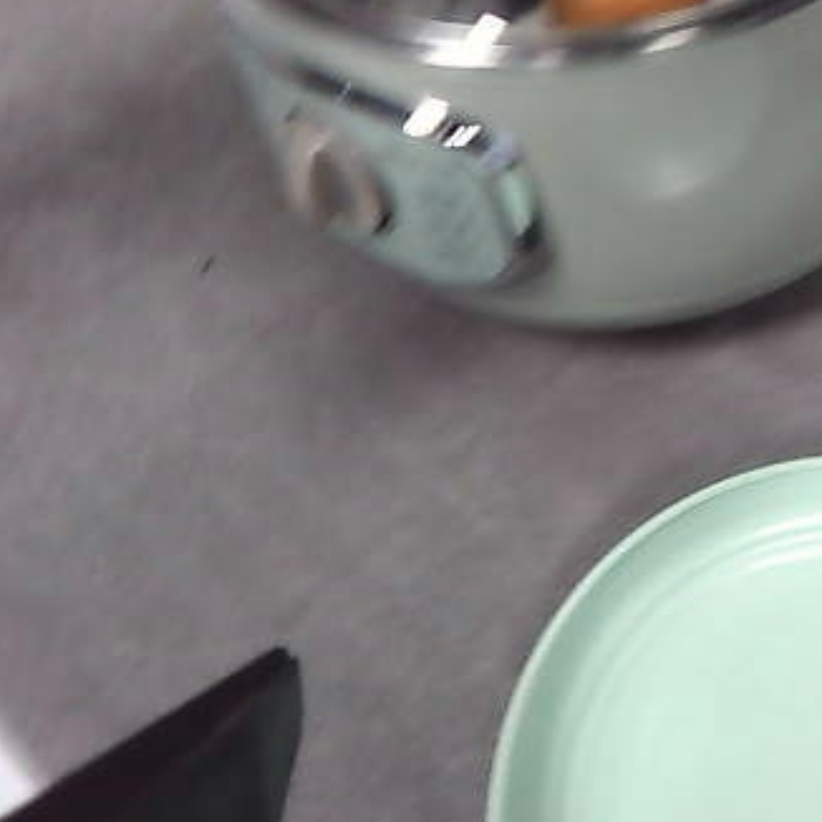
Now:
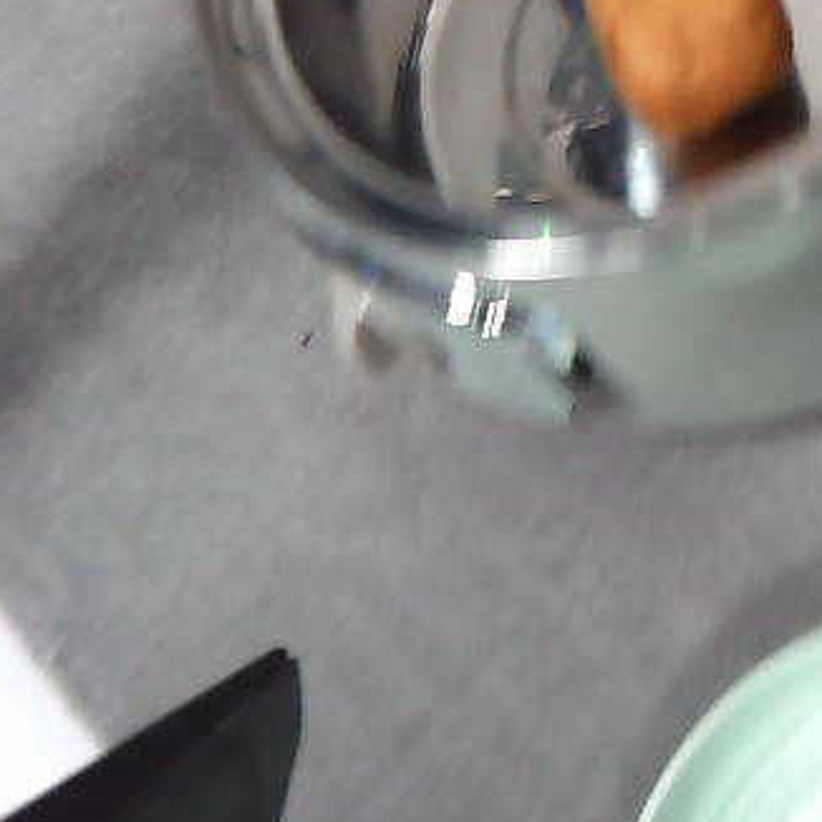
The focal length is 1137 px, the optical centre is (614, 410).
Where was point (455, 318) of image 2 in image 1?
[416, 128]
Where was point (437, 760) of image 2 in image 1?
[318, 637]
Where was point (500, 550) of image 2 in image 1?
[397, 447]
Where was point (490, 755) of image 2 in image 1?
[375, 630]
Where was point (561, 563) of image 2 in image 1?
[458, 458]
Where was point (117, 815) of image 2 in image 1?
on the gripper
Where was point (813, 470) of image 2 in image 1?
[702, 379]
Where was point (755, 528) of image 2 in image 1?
[647, 426]
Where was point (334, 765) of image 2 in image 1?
[203, 646]
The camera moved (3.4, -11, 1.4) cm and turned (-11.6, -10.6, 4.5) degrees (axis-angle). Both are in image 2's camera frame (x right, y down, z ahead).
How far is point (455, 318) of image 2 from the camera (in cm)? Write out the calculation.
In image 1: (416, 128)
Lens distortion: small
With the camera's turn undone = (416, 128) rotated by (11.6, 10.6, -4.5) degrees = (590, -116)
Shift in y = -116 - 318 = -434 px
Pixels from centre = -116 - 410 = -526 px
Depth = (focal length * move down - pixels from centre * move ahead) / shift = (1137 * (-11) - (-526) * 1.4) / (-434) = (-12507 - (-736.4)) / (-434) = -11770.6 / (-434) = 27.1 cm
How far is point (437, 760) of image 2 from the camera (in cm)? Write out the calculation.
In image 1: (318, 637)
Lens distortion: small
With the camera's turn undone = (318, 637) rotated by (11.6, 10.6, -4.5) degrees = (548, 414)
Shift in y = 414 - 760 = -346 px
Pixels from centre = 414 - 410 = 4 px
Depth = (focal length * move down - pixels from centre * move ahead) / shift = (1137 * (-11) - 4 * 1.4) / (-346) = (-12507 - 5.6) / (-346) = -12512.6 / (-346) = 36.2 cm
